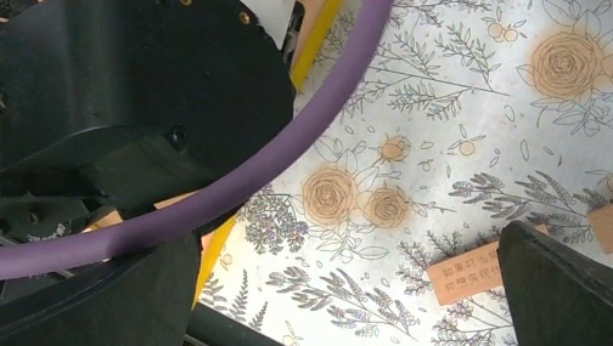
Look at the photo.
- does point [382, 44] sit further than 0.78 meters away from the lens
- No
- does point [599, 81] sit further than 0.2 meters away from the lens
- Yes
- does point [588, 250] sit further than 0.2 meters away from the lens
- Yes
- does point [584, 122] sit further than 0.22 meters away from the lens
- Yes
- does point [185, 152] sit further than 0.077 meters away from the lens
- Yes
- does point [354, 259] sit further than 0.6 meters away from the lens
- No
